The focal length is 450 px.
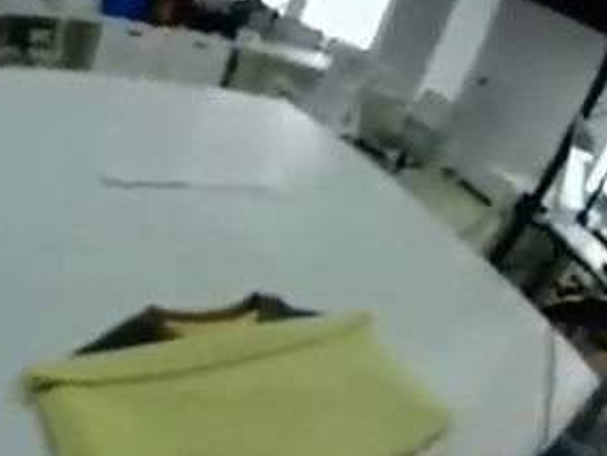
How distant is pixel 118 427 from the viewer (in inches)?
11.01

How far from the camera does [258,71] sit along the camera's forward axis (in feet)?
10.457

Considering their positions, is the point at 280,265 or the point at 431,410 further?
the point at 280,265

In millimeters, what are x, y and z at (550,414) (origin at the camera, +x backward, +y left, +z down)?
(-535, -363, 242)

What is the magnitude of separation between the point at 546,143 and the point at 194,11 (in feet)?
12.979

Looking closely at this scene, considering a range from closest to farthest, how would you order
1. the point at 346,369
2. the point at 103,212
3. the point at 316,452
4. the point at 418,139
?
the point at 316,452 < the point at 346,369 < the point at 103,212 < the point at 418,139

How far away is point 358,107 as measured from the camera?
2778 millimetres

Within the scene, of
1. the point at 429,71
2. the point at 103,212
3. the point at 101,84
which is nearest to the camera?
the point at 103,212

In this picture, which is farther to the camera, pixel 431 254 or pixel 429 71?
pixel 429 71

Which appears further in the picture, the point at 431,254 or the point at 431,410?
the point at 431,254

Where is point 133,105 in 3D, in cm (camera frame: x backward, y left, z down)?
(-89.9, 35.2, -27.3)

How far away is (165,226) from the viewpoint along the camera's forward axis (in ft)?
1.764

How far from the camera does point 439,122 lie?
13.007 feet

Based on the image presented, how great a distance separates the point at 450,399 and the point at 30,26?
15.760 feet

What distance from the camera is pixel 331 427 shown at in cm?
36.7

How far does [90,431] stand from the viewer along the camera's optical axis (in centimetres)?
26.6

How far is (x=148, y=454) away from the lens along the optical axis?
27.2cm

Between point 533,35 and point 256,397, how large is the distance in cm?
562.2

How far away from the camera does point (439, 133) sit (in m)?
3.657

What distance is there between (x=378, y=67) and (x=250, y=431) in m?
2.613

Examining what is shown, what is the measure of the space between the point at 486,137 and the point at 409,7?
1787 millimetres

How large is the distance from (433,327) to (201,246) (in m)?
0.327

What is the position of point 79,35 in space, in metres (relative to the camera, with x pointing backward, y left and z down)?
(-2.418, 1.326, -1.271)
